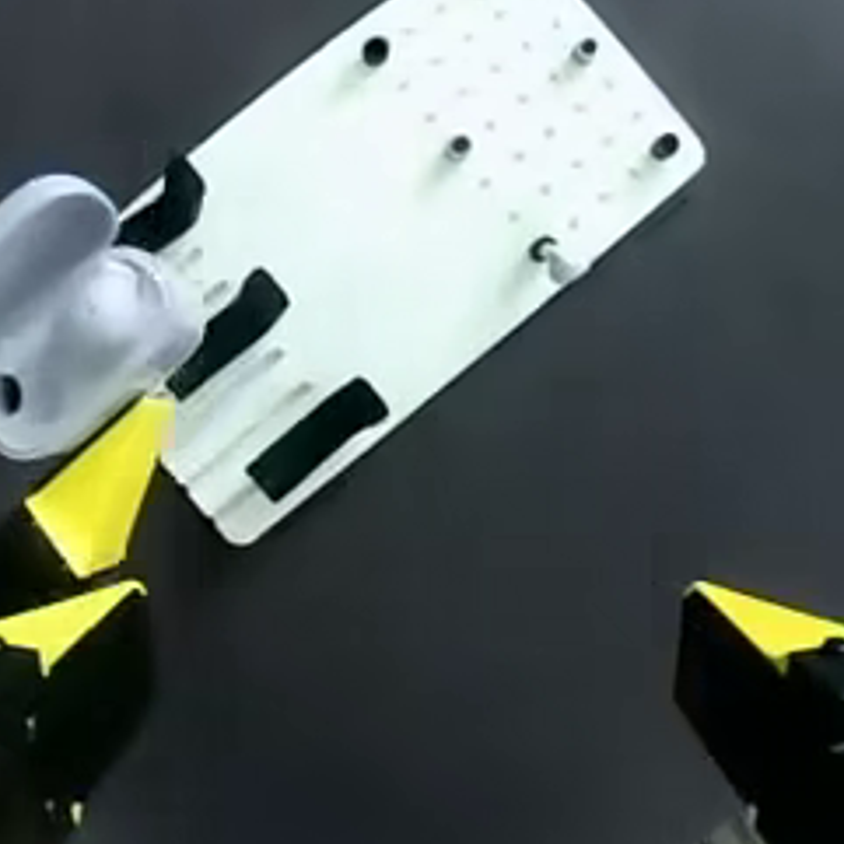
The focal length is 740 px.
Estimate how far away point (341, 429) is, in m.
0.308
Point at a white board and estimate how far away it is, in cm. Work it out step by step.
Location: (407, 260)
Edge pixels: (273, 89), (479, 363)
Span in the image = sqrt((479 - 273)**2 + (363 - 89)**2) = 343 px
Real span ~ 15.9 cm
Distance from the camera = focal length * real span / span in the image = 740 * 15.9 / 343 = 34.3 cm
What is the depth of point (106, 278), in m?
0.123
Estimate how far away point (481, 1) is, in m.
0.331
